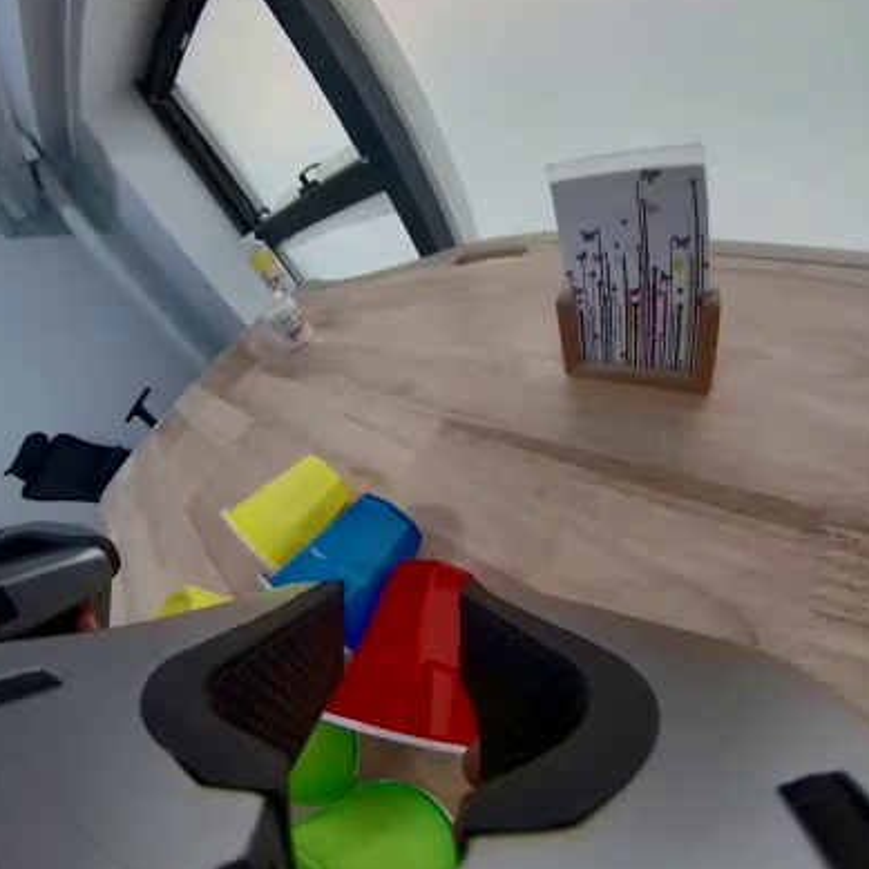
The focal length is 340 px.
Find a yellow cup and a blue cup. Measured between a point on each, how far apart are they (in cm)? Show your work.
Yellow cup: at (293, 505), depth ≈ 22.2 cm
Blue cup: at (363, 546), depth ≈ 17.1 cm
Gap across the image ≈ 5.5 cm
Depth gap = 22.2 − 17.1 = 5.1 cm
Distance = √(gap across the image² + depth gap²) = √(5.5² + 5.1²) = 7.5 cm
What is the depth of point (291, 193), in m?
1.085
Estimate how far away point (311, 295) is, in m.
0.742
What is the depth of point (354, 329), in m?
0.488
